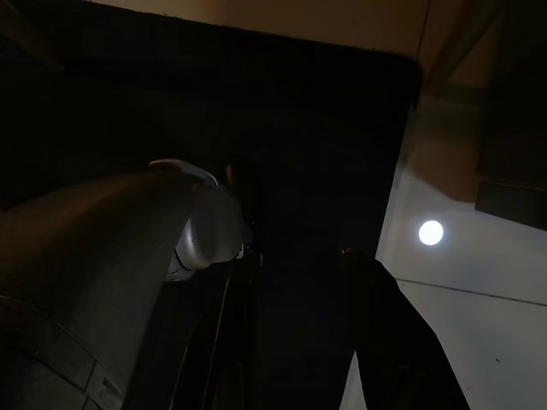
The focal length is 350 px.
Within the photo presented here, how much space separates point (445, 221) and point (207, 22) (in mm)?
542

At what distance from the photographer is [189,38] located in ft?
1.92

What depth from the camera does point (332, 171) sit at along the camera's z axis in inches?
24.07

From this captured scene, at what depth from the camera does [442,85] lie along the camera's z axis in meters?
0.57

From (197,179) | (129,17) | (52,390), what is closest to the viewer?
(52,390)

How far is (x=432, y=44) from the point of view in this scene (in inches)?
22.95

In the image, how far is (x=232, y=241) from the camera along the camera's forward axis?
0.36m

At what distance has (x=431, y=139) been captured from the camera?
610 mm

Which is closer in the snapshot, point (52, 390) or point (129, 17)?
point (52, 390)

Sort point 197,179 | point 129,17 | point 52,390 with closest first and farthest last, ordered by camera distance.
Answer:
1. point 52,390
2. point 197,179
3. point 129,17

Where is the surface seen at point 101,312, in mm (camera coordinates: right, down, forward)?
(-64, 41, 127)

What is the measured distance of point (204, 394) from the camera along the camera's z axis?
0.06 metres

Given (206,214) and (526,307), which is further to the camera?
(526,307)

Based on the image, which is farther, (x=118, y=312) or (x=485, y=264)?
(x=485, y=264)

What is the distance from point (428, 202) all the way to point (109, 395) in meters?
0.60

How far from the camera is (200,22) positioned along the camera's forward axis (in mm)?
589

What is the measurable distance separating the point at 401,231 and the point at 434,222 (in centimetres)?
6.3

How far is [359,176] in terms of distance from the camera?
614 millimetres

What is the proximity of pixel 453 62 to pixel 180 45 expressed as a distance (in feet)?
1.40

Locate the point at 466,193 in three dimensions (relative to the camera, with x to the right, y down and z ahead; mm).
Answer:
(347, -12, 621)

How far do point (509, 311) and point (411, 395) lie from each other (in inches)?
28.30

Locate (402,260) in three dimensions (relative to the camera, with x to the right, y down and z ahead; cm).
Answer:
(23.5, 11.1, 63.1)

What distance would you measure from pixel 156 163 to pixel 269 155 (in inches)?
12.74
